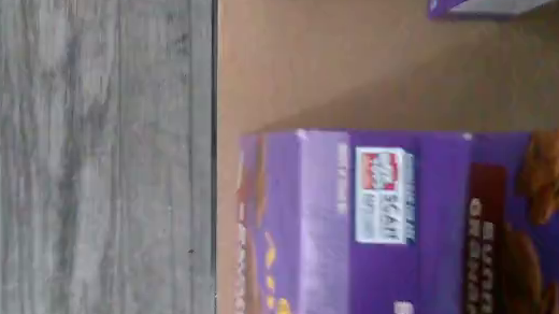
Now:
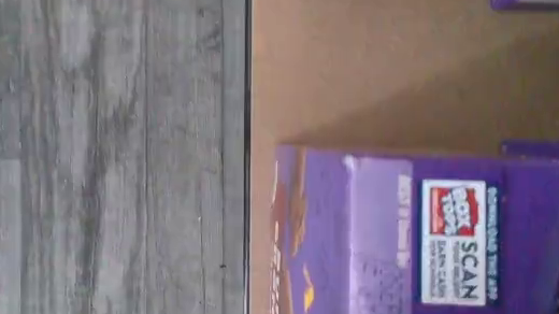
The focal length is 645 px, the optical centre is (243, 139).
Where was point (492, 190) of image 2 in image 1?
[409, 155]
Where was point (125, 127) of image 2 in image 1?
[100, 124]
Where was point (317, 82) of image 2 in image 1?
[277, 81]
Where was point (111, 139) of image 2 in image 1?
[87, 135]
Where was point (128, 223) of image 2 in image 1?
[103, 213]
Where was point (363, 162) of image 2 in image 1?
[311, 133]
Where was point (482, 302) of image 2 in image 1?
[402, 241]
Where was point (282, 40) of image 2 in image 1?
[245, 44]
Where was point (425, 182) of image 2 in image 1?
[358, 148]
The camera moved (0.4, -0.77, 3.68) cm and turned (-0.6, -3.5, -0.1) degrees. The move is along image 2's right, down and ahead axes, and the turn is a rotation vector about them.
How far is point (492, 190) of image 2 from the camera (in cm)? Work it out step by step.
Same point in image 1: (409, 155)
Lens distortion: small
Corrected for the turn = (409, 155) rotated by (0.6, 3.5, 0.1) degrees = (452, 149)
Disparity in y = 149 - 190 = -41 px
Pixels from centre = 149 - 139 = 10 px
Depth = (focal length * move down - pixels from centre * move ahead) / disparity = (645 * (-0.77) - 10 * 3.68) / (-41) = (-496.65 - 36.8) / (-41) = -533.45 / (-41) = 13.0 cm
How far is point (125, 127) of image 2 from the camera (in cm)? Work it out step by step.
Same point in image 1: (100, 124)
Lens distortion: small
Corrected for the turn = (100, 124) rotated by (0.6, 3.5, 0.1) degrees = (141, 117)
Disparity in x = 141 - 125 = 16 px
Pixels from centre = 141 - 243 = -102 px
Depth = (focal length * move right - pixels from centre * move ahead) / disparity = (645 * 0.4 - (-102) * 3.68) / 16 = (258 - (-375.36)) / 16 = 633.36 / 16 = 39.6 cm
